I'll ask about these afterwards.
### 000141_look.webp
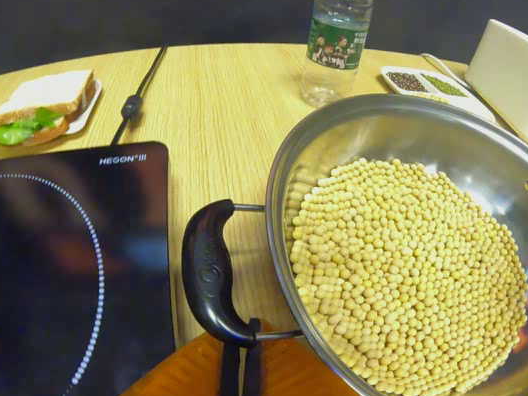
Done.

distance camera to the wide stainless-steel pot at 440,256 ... 21.7 cm
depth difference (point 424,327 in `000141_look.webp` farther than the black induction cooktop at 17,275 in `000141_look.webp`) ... 4.3 cm
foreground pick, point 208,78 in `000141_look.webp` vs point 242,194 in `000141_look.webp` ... Point 242,194 in `000141_look.webp`
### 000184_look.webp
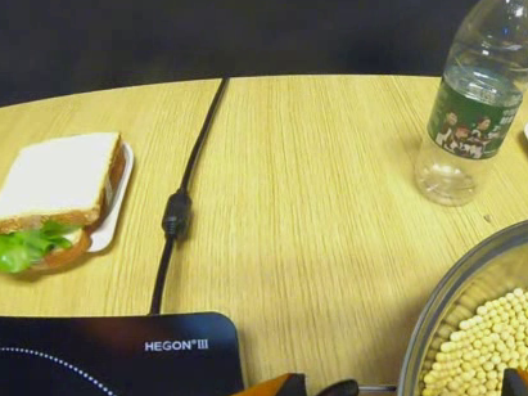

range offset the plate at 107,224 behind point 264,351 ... 6.7 cm
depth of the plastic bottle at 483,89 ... 23.9 cm
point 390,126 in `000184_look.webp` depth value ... 40.3 cm
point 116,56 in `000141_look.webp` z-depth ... 44.2 cm
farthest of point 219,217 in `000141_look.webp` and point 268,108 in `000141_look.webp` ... Point 268,108 in `000141_look.webp`
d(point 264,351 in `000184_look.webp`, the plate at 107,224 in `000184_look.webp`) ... 16.0 cm
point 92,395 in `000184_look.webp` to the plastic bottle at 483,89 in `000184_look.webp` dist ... 31.8 cm
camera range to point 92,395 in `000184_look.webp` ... 17.3 cm
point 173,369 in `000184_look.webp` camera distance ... 18.4 cm
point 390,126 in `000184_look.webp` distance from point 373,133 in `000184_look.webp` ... 2.5 cm
